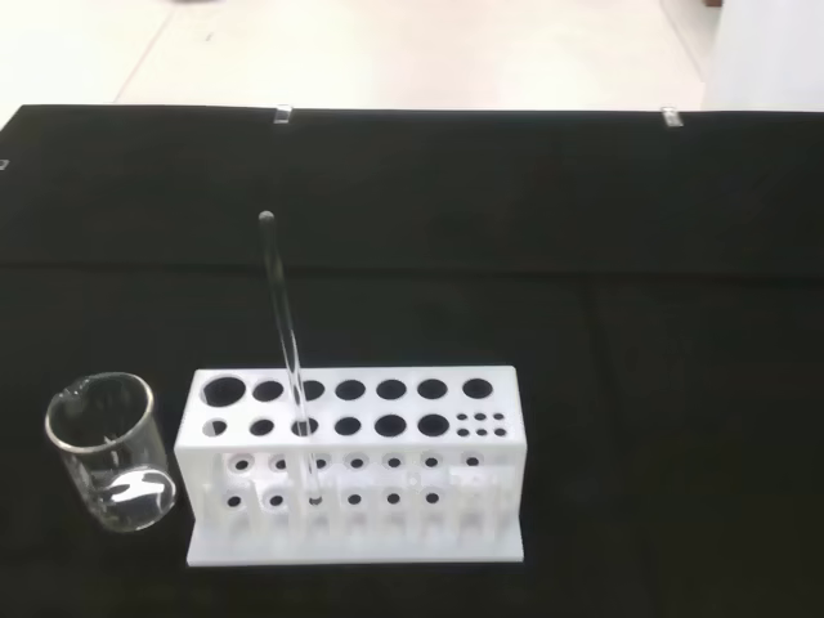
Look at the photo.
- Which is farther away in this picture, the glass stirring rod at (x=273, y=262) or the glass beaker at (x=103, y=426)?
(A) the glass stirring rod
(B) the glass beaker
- (B)
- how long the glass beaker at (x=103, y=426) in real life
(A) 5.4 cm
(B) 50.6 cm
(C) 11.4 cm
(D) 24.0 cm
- (C)
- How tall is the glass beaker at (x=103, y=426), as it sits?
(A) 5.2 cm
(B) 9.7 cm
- (B)
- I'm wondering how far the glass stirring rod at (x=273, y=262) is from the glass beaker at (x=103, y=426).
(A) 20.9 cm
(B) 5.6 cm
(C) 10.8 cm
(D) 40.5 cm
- (A)
